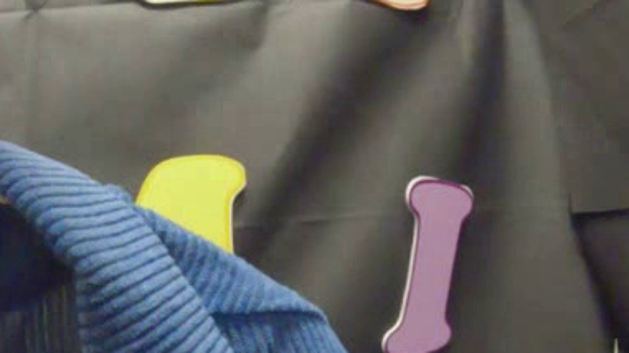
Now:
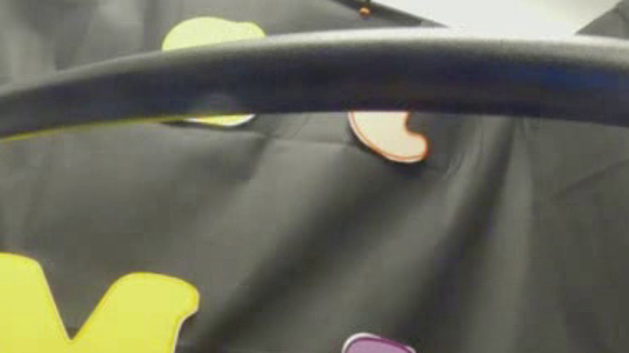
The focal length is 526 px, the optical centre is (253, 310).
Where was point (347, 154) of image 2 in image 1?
[353, 8]
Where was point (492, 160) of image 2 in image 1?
[489, 2]
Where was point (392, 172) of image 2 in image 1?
[401, 21]
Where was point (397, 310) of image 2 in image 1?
[444, 152]
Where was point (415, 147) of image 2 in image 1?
out of view
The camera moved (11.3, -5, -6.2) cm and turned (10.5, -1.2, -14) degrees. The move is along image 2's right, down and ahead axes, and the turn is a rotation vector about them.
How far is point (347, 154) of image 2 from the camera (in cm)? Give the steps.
Same point in image 1: (353, 8)
Lens distortion: too large to triangulate
Depth: about 80.1 cm
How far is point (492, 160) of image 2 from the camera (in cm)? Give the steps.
Same point in image 1: (489, 2)
Lens distortion: too large to triangulate
Depth: about 88.6 cm
